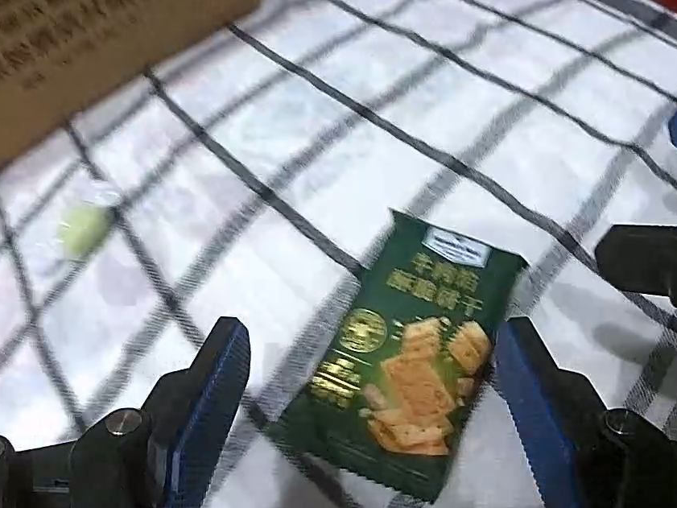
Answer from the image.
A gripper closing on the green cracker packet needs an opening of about 1.8 inches.
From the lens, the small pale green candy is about 7.1 inches away.
